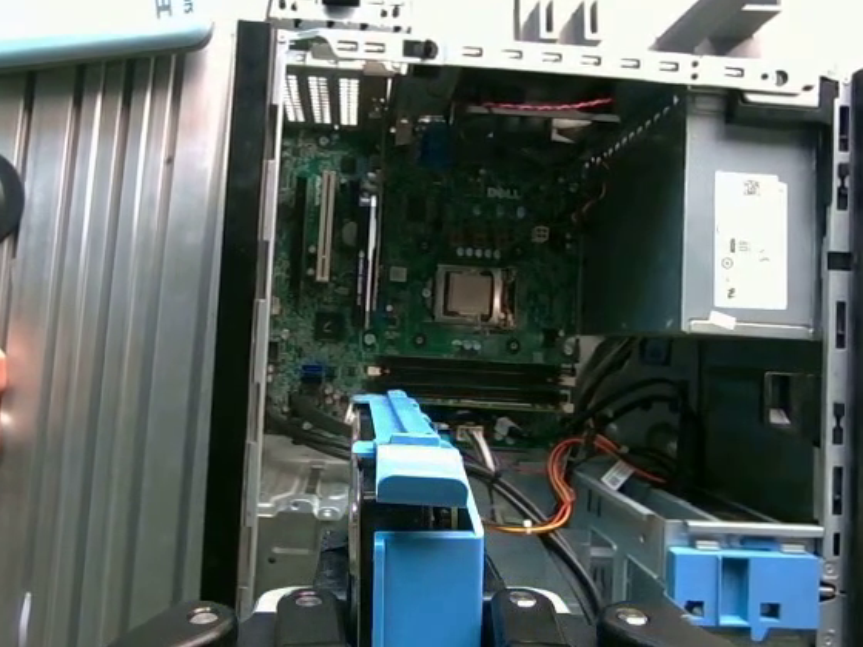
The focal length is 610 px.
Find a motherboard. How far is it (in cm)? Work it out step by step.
Position in the image: (426, 259)
Edges: (423, 128), (423, 402)
Size in pixels = 402 - 128 = 274 px
True size ~ 20.8 cm
Distance from the camera = focal length * true size / size in pixels = 610 * 20.8 / 274 = 46.3 cm
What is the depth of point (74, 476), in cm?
48.2
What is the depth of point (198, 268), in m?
0.495
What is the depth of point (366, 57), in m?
0.331
